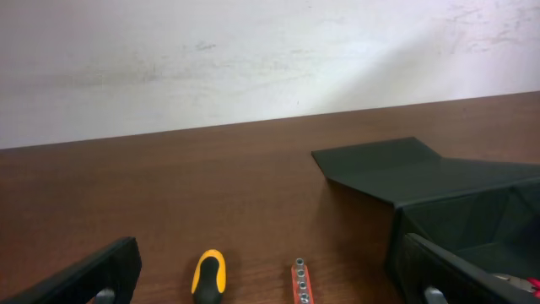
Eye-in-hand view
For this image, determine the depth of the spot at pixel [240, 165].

18.2 inches

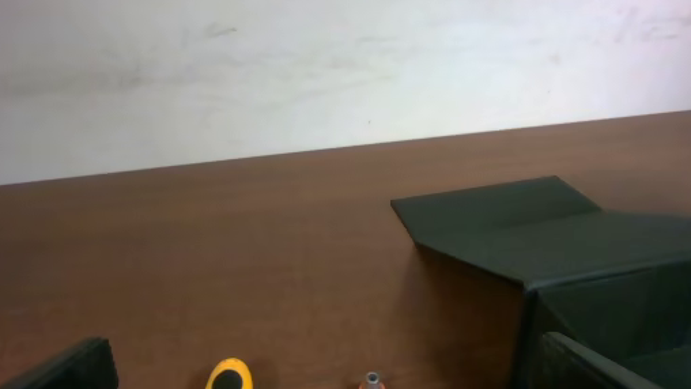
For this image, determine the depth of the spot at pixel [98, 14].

19.6 inches

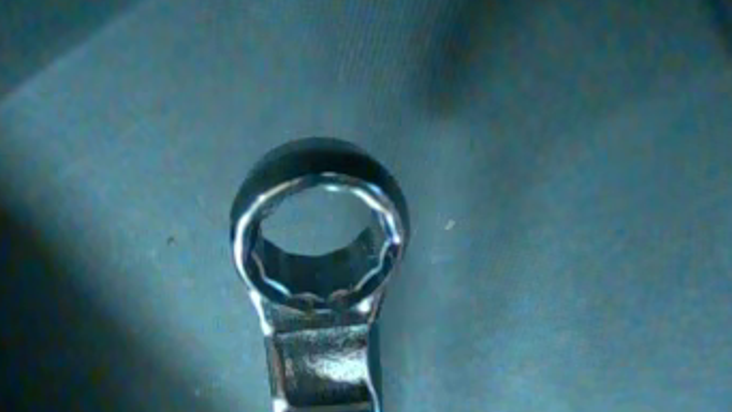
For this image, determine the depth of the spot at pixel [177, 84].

4.9 inches

